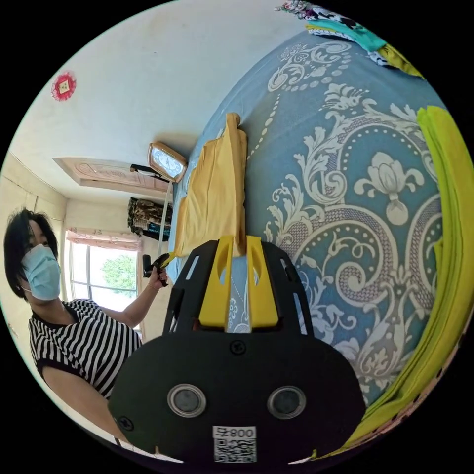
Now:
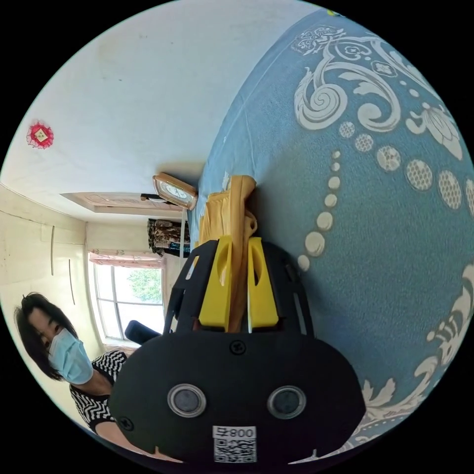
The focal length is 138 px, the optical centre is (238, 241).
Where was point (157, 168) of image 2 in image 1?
[155, 136]
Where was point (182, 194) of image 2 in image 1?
[172, 165]
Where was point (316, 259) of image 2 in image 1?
[269, 126]
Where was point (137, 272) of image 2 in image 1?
[113, 254]
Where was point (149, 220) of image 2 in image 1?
[131, 199]
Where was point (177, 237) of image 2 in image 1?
[158, 218]
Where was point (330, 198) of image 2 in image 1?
[274, 107]
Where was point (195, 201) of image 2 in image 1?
[184, 171]
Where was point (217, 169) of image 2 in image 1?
[213, 131]
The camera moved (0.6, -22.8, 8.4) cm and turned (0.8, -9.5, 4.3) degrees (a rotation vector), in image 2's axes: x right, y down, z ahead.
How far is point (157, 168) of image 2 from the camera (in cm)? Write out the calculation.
Match in image 1: (155, 136)
Lens distortion: too large to triangulate
Estimated depth ~ 76.1 cm
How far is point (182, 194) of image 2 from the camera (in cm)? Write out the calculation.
Match in image 1: (172, 165)
Lens distortion: too large to triangulate
Estimated depth ~ 102.2 cm
